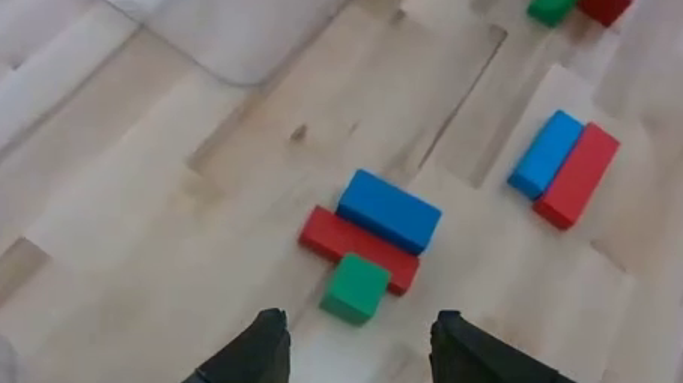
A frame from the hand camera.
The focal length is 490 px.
Input: Sweeping upward from the bottom border of the picture, would the blue block near (x=378, y=205) be reached before the green block near (x=361, y=278)?
Output: no
Input: If you pan a magnifier downward starting at the photo's top edge, which of the green block near (x=361, y=278) or the blue block near (x=378, y=205) does it pass over first?
Output: the blue block
